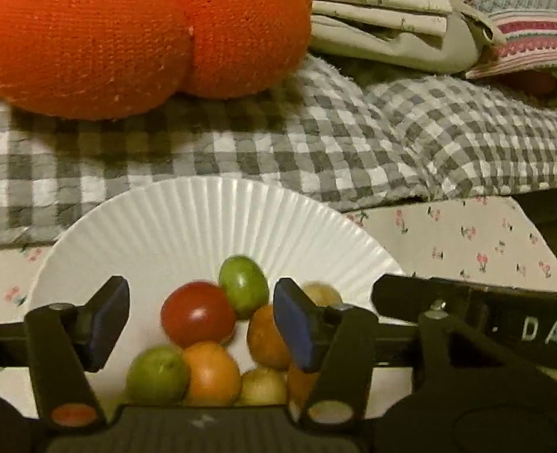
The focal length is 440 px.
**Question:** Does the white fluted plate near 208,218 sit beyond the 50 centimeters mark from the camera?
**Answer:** No.

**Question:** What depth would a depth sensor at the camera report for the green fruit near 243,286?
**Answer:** Estimated at 23.5 centimeters.

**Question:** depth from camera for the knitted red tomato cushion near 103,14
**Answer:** Somewhere near 20.1 centimeters.

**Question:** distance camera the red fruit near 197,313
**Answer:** It's roughly 21.1 centimeters from the lens.

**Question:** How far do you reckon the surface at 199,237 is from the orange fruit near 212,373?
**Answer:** Just about 9.3 centimeters.

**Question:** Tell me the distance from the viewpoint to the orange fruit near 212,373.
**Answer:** 19.0 centimeters.

